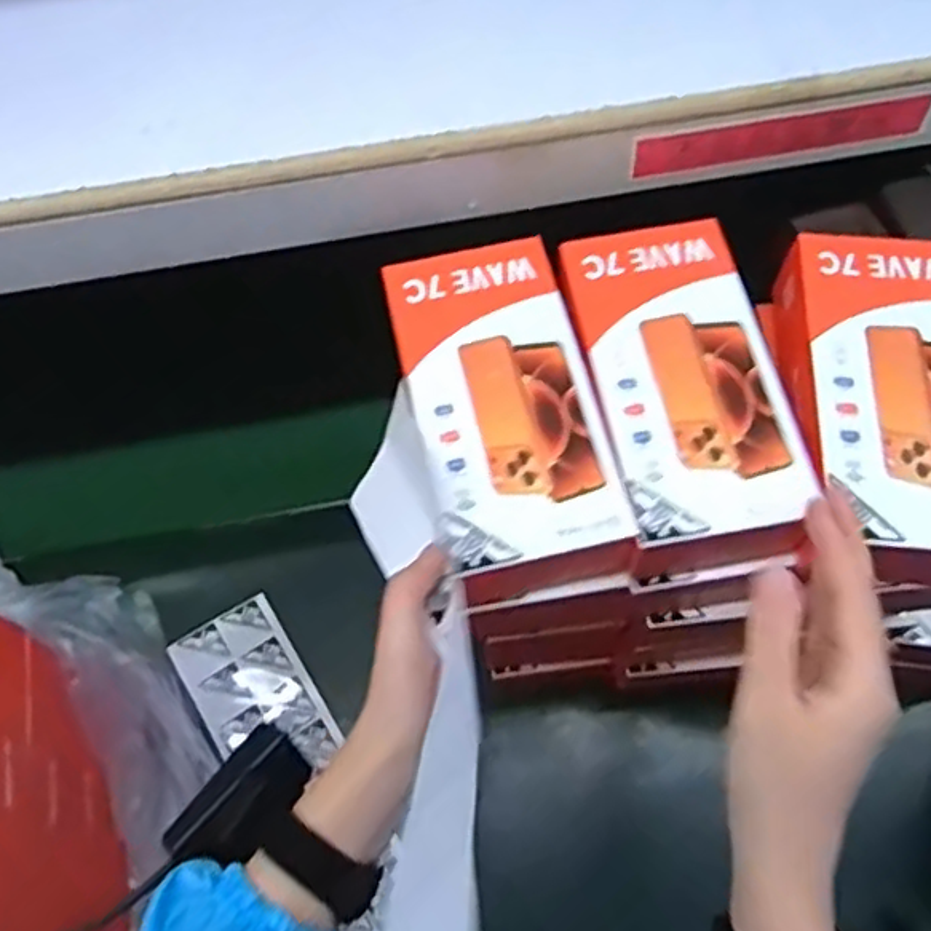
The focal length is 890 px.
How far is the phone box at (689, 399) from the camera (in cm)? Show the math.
Endpoints: (648, 228), (736, 565)
True size ≈ 19.0 cm
Size in pixels = √((736 − 648)² + (565 − 228)²) = 348 px
Depth = focal length × true size ÷ size in pixels = 890 × 19.0 ÷ 348 = 48.6 cm
